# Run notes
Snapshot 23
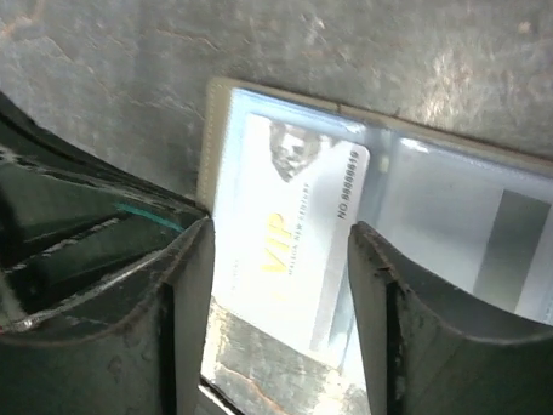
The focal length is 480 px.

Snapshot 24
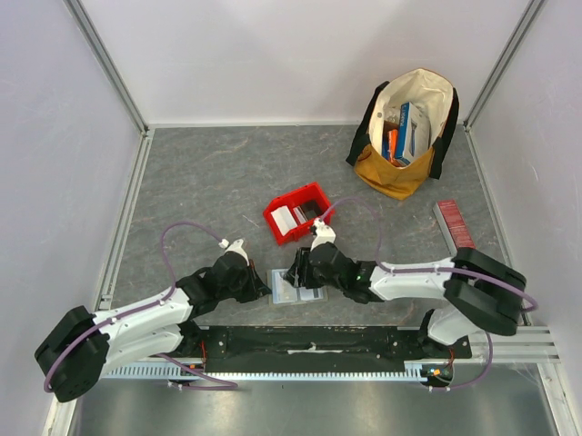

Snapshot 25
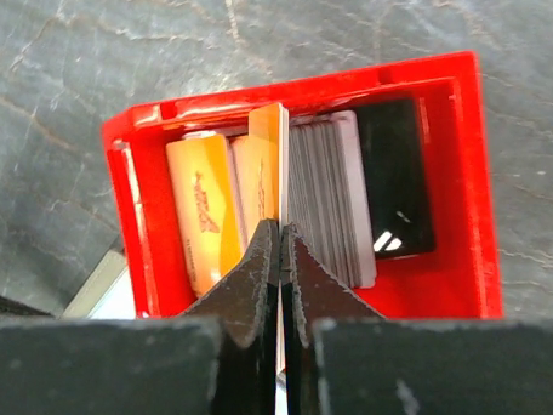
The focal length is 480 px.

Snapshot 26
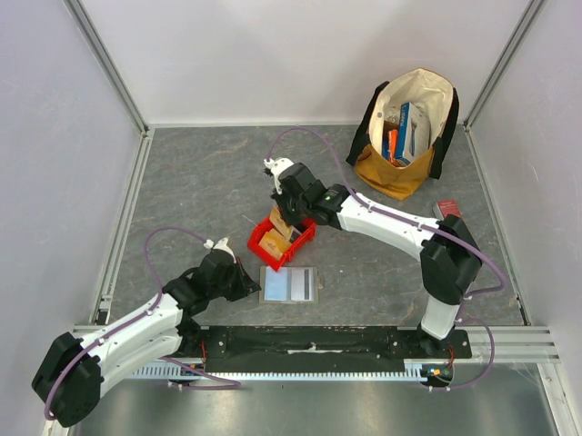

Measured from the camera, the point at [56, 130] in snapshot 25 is 28.7 cm away.
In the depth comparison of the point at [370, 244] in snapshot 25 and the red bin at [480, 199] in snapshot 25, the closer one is the red bin at [480, 199] in snapshot 25.
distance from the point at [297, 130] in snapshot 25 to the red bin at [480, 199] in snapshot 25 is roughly 8.4 cm
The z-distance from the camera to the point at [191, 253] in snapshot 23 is 11.7 cm.
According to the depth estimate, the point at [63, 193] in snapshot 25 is 29.3 cm from the camera.
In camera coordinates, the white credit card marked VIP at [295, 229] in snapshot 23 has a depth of 19.8 cm.
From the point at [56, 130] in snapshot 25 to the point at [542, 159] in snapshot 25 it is 28.1 cm.
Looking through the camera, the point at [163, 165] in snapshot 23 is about 24.0 cm away.
